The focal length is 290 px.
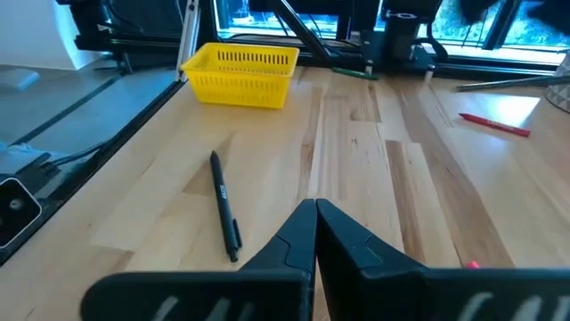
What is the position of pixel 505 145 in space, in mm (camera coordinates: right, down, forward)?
(273, -19, 365)

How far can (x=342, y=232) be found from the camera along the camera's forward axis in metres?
0.077

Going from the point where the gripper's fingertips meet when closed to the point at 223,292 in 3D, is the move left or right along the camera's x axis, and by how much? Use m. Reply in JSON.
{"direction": "left", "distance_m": 0.019}

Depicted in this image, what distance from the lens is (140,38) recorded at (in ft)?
1.956

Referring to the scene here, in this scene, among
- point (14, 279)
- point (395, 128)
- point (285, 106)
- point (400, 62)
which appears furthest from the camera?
point (400, 62)

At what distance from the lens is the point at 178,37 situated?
0.580 m

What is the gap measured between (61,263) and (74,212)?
0.055m

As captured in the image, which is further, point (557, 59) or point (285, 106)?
point (557, 59)

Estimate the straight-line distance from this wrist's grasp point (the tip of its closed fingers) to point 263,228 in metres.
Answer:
0.157

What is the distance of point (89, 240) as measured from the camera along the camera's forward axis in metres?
0.241

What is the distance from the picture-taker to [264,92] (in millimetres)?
399

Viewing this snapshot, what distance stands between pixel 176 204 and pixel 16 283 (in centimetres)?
12.3

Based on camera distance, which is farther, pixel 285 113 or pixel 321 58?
pixel 321 58

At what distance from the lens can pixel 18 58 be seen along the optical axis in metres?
2.458

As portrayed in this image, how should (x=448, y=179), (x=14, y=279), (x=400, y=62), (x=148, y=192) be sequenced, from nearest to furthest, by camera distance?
(x=14, y=279) → (x=148, y=192) → (x=448, y=179) → (x=400, y=62)

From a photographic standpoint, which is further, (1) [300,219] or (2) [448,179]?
(2) [448,179]

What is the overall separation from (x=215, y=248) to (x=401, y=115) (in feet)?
1.033

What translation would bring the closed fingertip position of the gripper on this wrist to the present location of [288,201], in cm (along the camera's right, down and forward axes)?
(-1.3, 2.2, 17.3)

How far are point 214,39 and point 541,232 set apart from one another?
21.57 inches

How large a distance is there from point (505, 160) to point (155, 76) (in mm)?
2672

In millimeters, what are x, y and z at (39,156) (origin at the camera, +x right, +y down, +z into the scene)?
(-231, -4, 263)

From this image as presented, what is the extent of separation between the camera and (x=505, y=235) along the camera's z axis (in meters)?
0.257

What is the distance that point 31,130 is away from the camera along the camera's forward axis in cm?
180.3

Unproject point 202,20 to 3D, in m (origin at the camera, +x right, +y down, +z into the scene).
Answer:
(-0.158, -0.251, 0.514)

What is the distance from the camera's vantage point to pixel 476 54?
56.6 centimetres

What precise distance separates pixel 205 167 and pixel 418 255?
0.742ft

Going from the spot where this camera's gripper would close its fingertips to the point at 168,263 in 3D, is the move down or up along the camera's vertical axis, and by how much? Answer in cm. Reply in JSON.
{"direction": "down", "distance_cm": 6.3}
